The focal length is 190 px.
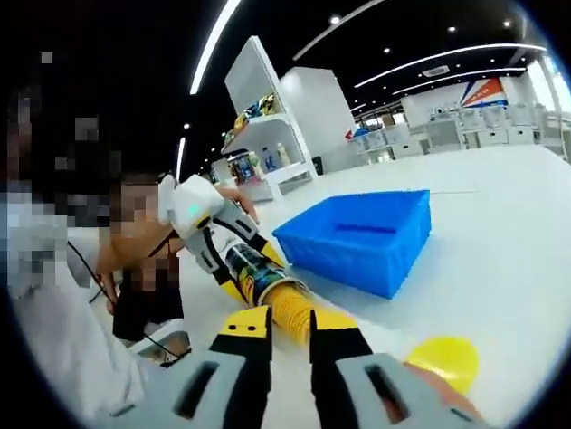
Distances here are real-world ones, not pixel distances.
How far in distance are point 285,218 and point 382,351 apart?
58.2 cm

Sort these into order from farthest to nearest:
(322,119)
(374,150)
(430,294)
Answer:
(322,119) > (374,150) > (430,294)

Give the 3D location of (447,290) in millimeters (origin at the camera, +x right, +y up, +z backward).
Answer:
(178, -85, -141)

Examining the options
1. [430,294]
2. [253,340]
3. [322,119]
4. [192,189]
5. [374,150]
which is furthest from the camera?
[322,119]

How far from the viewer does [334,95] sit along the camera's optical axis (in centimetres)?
286.9

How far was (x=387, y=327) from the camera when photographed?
148 mm

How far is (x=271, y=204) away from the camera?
1.080m

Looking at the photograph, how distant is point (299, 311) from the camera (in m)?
0.155

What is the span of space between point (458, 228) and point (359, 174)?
2.503ft

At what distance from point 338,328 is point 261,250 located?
0.688ft

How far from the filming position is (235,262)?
297 mm

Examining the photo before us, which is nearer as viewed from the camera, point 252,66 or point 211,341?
point 211,341

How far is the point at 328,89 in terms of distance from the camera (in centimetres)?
281.2

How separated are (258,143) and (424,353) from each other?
160.6 cm

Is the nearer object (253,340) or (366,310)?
(253,340)

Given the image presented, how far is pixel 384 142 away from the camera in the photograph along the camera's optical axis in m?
2.190

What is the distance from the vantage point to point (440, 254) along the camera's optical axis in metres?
0.195

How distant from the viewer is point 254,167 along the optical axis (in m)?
1.222

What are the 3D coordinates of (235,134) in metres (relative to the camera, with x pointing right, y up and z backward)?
(-0.364, 0.578, -1.264)

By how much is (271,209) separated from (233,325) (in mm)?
871

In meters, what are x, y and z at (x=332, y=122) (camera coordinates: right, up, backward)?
(0.743, 1.484, -2.756)

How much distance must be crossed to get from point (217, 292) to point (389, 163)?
102.7cm

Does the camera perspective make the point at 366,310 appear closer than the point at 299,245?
Yes
